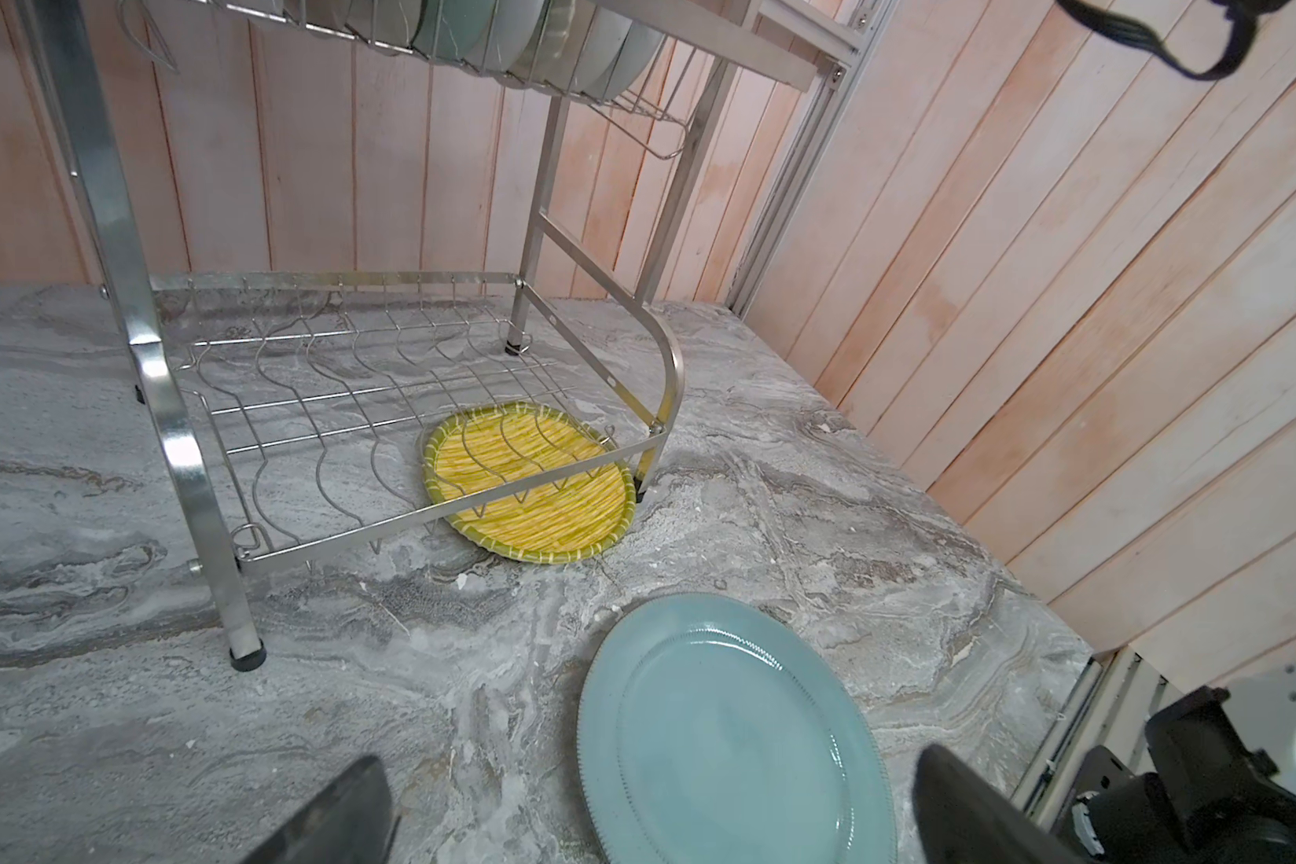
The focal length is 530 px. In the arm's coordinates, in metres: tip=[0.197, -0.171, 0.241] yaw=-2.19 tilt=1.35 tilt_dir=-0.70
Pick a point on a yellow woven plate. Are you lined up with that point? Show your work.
Yellow woven plate: pixel (490, 445)
Where the gripper would land, going straight down: below the picture
Gap right in the picture ≈ -0.070 m
Gap up in the picture ≈ 0.331 m
Picture right, in the arm's axes = (cos(yaw), sin(yaw)) = (cos(-2.19), sin(-2.19)) = (-0.580, -0.814)
Picture up, in the arm's axes = (-sin(yaw), cos(yaw)) = (0.814, -0.580)
Move = gap right × picture right + gap up × picture up = -0.070 × (-0.580, -0.814) + 0.331 × (0.814, -0.580) = (0.310, -0.135) m
Goal = tip + move = (0.197, -0.171) + (0.310, -0.135) = (0.507, -0.306) m
Length of the move = √(0.310² + (-0.135)²) = 0.338 m
Lined up (within 0.02 m)? 0.338 ≥ 0.02, so no
